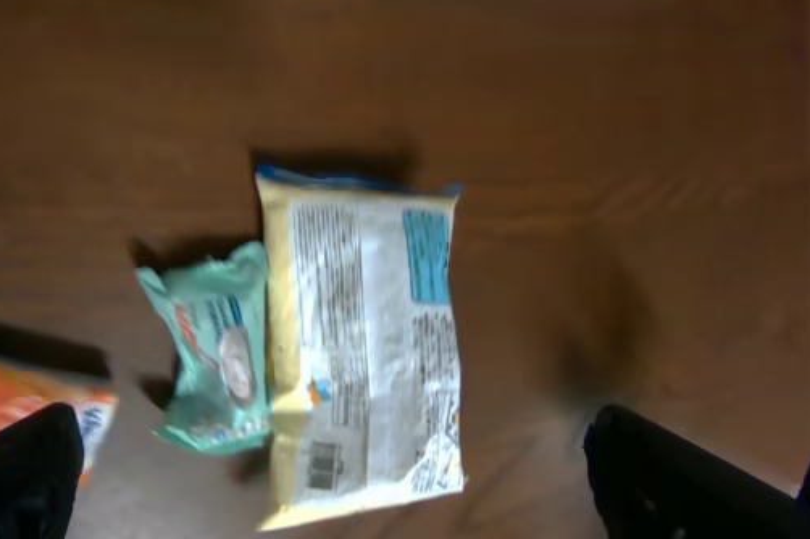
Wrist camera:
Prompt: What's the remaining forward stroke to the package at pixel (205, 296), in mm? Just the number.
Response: 169

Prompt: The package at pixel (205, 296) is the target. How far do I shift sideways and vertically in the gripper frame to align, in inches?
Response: left by 2.6, then down by 2.9

